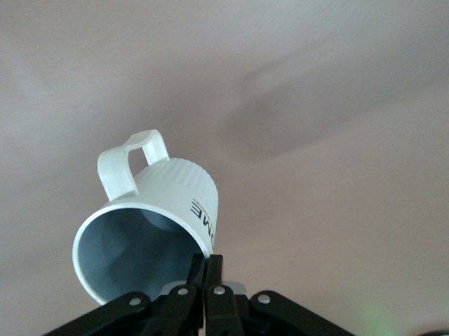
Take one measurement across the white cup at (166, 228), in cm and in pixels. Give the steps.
True size: about 6.8 cm
Opposite edges: (99, 208), (213, 242)
Apparent size = sqrt((213 - 99)^2 + (242 - 208)^2) = 119 px
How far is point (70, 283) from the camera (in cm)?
46.1
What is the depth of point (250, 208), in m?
0.392
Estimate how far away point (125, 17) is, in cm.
28.7
